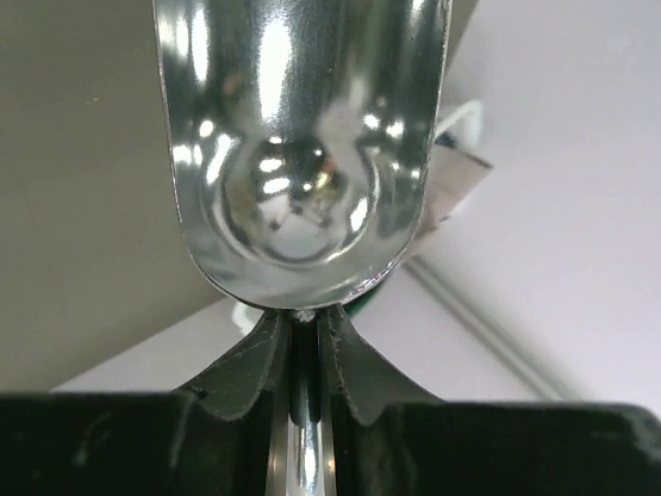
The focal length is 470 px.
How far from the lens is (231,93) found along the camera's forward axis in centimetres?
10.2

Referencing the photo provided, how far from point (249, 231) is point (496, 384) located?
0.68 m

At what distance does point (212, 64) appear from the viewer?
98 millimetres

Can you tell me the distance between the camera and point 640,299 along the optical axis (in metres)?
0.57

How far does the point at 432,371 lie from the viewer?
0.69 meters

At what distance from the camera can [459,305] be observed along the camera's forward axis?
0.76 meters

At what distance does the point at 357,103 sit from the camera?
0.11 m

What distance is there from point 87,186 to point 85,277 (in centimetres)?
10.8

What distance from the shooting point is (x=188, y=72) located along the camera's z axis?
97 millimetres

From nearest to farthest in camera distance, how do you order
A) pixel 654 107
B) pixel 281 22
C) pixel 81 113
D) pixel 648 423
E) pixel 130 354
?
pixel 648 423 → pixel 281 22 → pixel 81 113 → pixel 654 107 → pixel 130 354

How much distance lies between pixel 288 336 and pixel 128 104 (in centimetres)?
29.3

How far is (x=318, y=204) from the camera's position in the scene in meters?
0.11

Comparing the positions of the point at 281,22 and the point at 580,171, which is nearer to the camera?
the point at 281,22

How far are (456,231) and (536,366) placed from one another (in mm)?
236

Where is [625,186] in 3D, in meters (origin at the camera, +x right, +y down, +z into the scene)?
(0.333, -0.069, 0.528)

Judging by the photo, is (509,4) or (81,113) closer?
(81,113)

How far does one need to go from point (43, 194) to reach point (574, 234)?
581 millimetres

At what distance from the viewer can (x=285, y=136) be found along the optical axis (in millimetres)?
109

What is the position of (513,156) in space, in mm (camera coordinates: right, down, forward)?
(239, -119, 612)

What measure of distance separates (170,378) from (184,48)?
0.56m

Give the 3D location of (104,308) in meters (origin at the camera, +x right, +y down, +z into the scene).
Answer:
(-0.235, 0.062, 0.476)

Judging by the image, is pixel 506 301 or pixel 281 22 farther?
pixel 506 301

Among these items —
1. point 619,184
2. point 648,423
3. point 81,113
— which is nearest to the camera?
point 648,423
